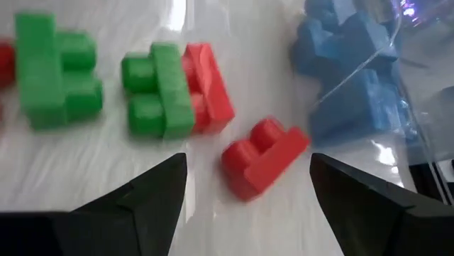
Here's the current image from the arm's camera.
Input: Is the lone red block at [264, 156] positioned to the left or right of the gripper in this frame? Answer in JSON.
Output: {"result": "right"}
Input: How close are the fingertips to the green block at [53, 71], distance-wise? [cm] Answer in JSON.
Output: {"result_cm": 12.1}
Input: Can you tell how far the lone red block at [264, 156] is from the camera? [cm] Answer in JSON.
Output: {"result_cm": 15.5}
